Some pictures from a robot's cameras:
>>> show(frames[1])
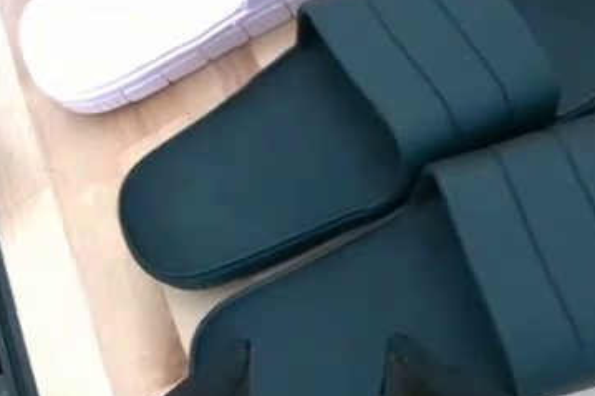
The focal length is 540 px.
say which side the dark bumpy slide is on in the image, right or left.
right
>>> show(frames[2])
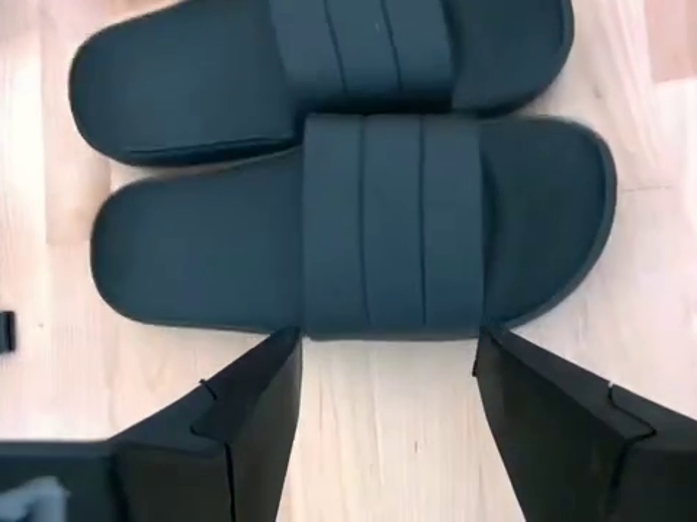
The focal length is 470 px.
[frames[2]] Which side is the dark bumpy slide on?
left
